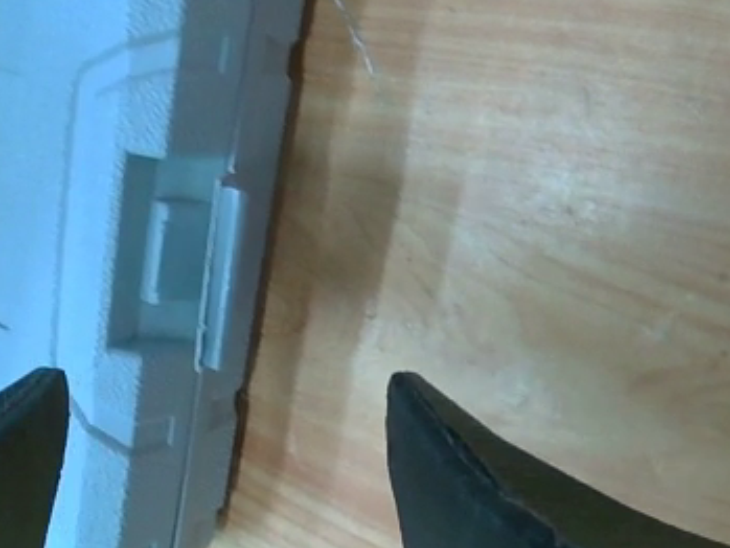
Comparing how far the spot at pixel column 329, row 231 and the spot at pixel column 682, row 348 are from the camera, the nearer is the spot at pixel column 682, row 348.
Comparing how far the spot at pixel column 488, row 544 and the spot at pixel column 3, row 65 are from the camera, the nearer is the spot at pixel column 488, row 544.
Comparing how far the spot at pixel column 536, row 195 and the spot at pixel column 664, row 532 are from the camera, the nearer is the spot at pixel column 664, row 532.
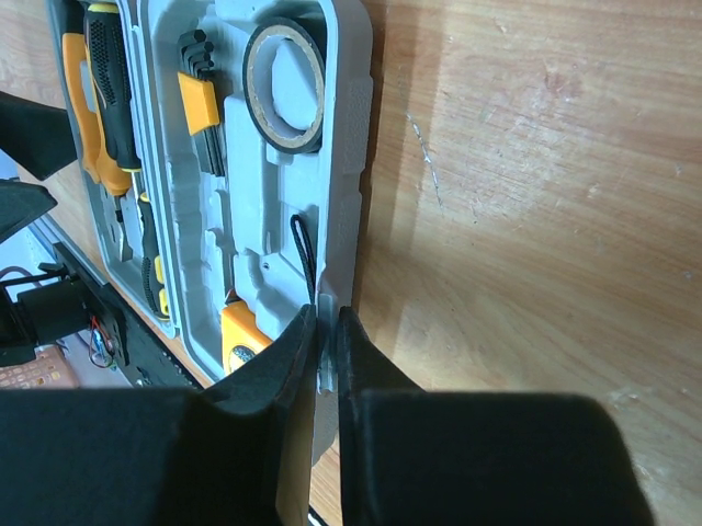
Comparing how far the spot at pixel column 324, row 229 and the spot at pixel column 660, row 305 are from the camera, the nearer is the spot at pixel column 660, row 305.
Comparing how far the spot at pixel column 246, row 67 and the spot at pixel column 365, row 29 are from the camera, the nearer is the spot at pixel column 365, row 29.
